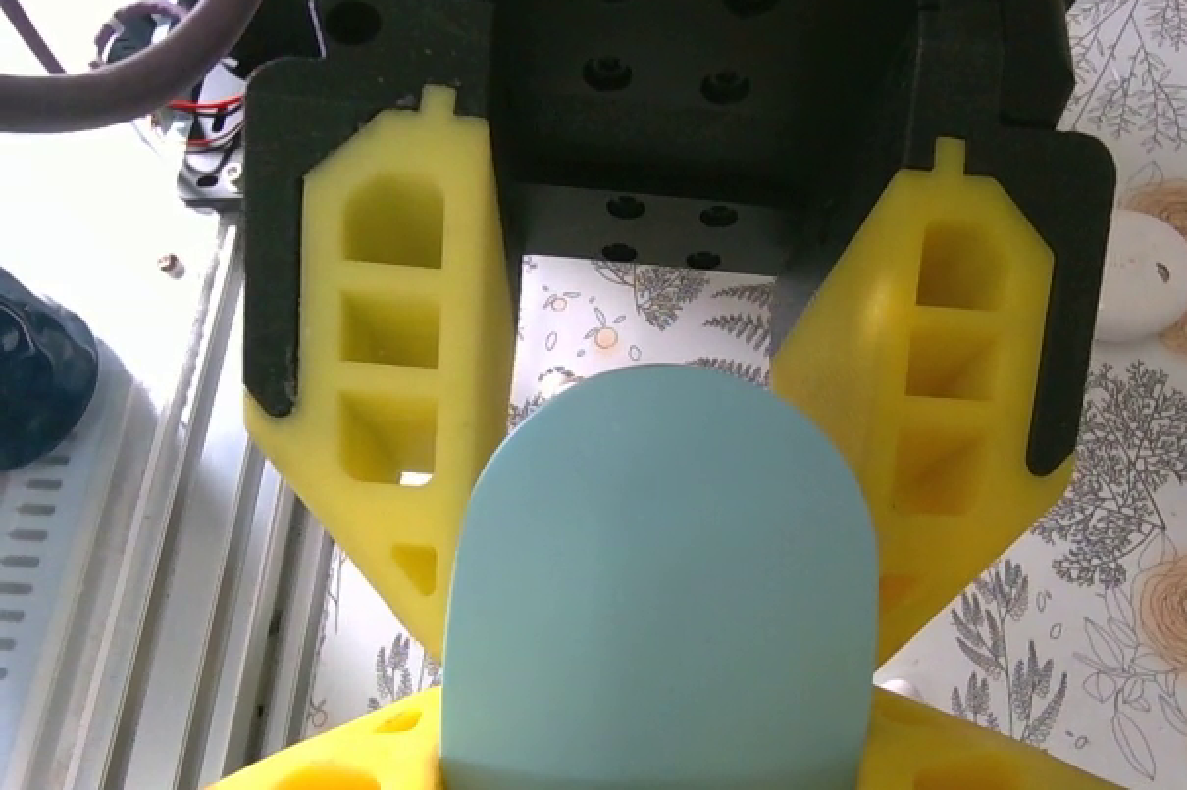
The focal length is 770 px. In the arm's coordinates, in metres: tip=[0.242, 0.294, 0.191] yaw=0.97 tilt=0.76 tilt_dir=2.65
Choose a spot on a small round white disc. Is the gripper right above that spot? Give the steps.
Small round white disc: pixel (1148, 269)
Going straight down, the gripper lands at: (643, 728)
Offset right in the picture ≈ 0.166 m
Offset up in the picture ≈ 0.140 m
Picture right, in the arm's axes = (cos(yaw), sin(yaw)) = (cos(0.97), sin(0.97)) = (0.565, 0.825)
Picture up, in the arm's axes = (-sin(yaw), cos(yaw)) = (-0.825, 0.565)
Move = offset right × picture right + offset up × picture up = 0.166 × (0.565, 0.825) + 0.140 × (-0.825, 0.565) = (-0.022, 0.216) m
Goal = tip + move = (0.242, 0.294) + (-0.022, 0.216) = (0.220, 0.510) m
Length of the move = √((-0.022)² + 0.216²) = 0.217 m
Lined up (within 0.02 m)? 0.217 ≥ 0.02, so no
